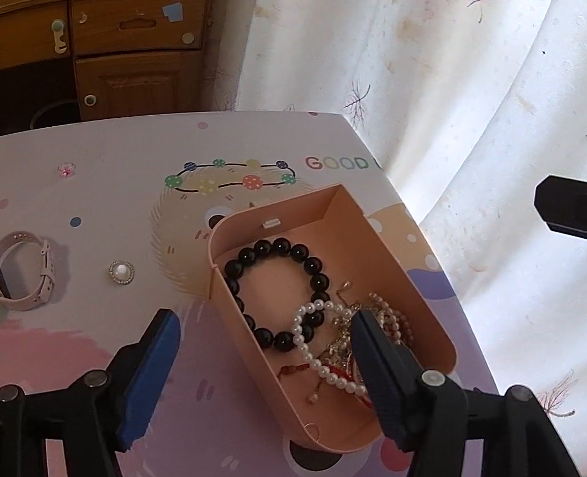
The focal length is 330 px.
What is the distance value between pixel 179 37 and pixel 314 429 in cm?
83.4

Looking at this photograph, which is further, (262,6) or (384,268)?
(262,6)

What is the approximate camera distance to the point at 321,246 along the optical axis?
29.1 centimetres

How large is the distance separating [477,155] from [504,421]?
252 mm

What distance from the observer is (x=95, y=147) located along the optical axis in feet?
0.940

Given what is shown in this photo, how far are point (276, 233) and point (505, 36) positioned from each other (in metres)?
0.307

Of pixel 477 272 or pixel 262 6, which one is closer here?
pixel 477 272

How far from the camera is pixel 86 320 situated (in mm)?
195

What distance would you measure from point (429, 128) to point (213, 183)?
234 millimetres

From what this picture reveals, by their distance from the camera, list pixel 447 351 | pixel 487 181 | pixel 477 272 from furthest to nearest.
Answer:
pixel 477 272 > pixel 487 181 > pixel 447 351

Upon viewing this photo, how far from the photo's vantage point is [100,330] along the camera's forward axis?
0.638 ft

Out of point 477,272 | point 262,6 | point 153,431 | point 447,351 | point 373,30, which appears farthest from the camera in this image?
point 262,6

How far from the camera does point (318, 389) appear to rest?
0.705 feet

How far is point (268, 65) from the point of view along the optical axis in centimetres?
46.5

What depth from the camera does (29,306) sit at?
177 mm

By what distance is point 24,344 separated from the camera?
0.165 m

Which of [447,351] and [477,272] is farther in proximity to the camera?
[477,272]

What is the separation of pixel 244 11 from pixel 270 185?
1.282 feet

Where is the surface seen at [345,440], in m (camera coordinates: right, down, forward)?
(0.039, 0.140, 0.191)

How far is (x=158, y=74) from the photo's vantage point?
28.23 inches

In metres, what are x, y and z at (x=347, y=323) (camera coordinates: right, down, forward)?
(0.042, 0.064, 0.240)

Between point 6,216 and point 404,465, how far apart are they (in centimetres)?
40.2

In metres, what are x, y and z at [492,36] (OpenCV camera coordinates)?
(0.210, -0.200, 0.236)
